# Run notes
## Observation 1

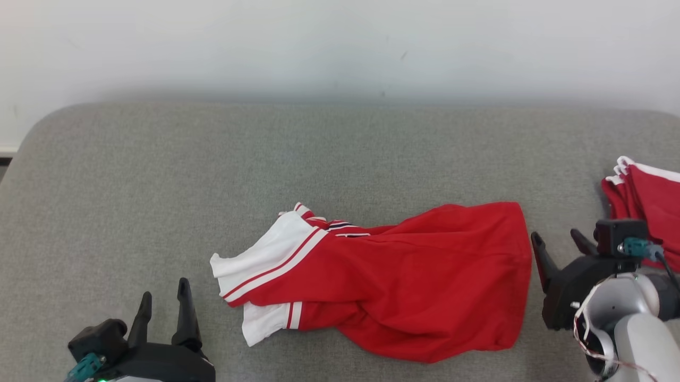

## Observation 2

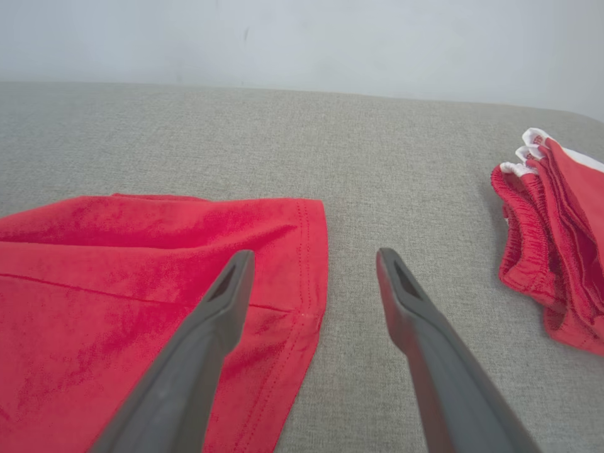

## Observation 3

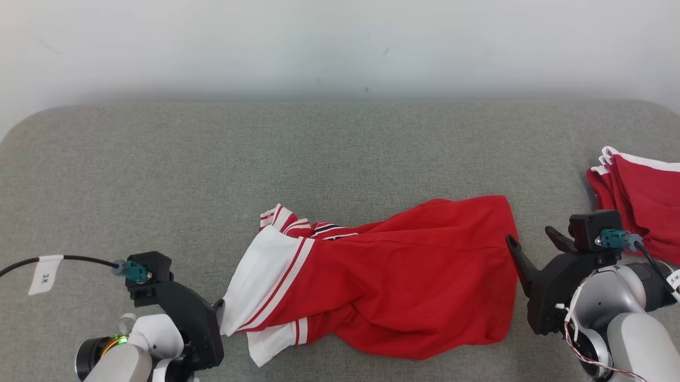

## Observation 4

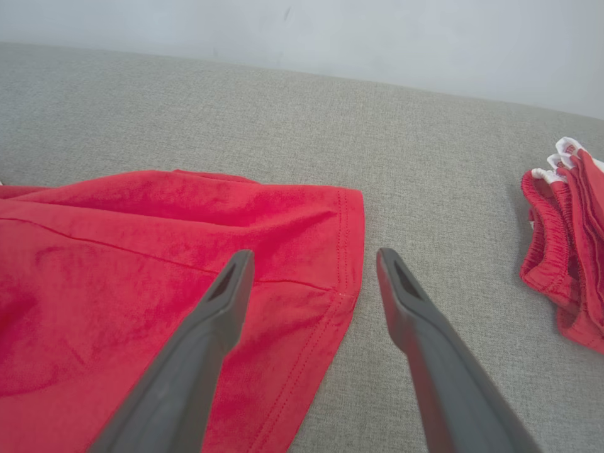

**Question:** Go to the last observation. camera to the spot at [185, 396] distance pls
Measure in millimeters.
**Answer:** 63

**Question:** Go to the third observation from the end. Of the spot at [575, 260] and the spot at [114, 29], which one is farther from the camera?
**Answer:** spot at [114, 29]

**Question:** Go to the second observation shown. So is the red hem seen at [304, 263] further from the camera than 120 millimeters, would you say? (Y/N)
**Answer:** Y.

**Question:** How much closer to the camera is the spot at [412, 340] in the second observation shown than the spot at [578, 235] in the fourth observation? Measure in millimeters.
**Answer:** 103

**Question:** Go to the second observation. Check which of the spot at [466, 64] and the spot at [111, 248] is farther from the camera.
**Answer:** spot at [466, 64]

